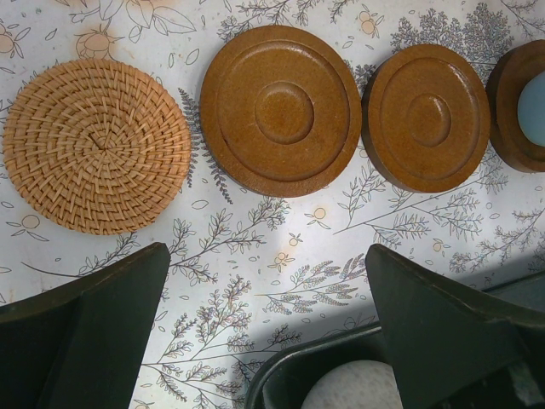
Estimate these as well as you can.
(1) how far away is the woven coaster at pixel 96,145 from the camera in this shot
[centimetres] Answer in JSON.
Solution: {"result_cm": 18.6}
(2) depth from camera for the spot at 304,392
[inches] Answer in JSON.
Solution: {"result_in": 9.2}
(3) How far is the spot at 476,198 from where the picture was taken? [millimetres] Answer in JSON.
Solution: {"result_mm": 274}
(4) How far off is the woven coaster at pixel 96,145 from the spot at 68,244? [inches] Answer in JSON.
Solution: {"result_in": 2.3}
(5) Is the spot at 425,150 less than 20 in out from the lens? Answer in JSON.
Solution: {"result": true}
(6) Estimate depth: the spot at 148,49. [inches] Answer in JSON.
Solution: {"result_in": 7.8}
